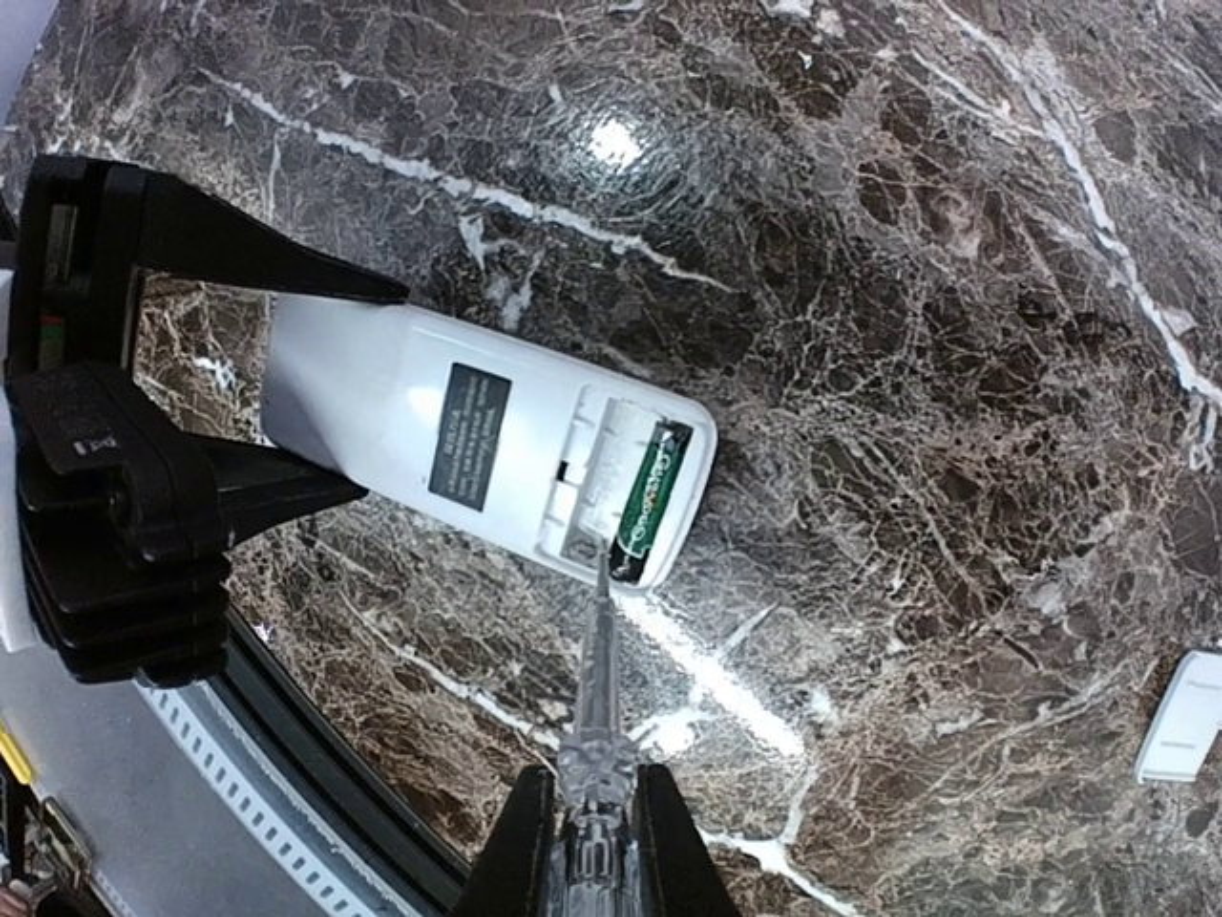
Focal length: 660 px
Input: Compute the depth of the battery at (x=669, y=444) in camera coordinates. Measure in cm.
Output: 16.0
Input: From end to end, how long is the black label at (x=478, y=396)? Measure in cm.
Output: 3.6
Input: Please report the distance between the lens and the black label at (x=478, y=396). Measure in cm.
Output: 16.4
